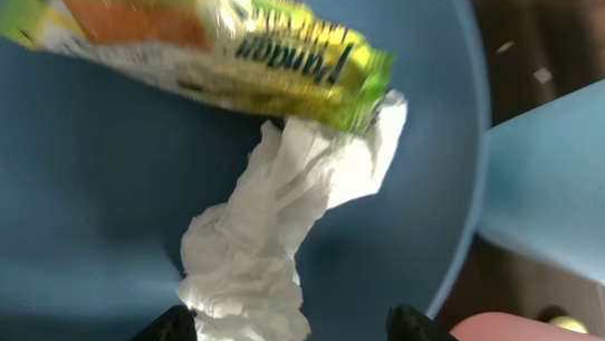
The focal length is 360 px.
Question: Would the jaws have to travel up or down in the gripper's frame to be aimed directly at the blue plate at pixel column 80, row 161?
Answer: Up

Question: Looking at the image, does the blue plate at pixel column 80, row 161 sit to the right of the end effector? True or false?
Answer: False

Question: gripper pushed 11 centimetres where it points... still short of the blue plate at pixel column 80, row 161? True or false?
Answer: False

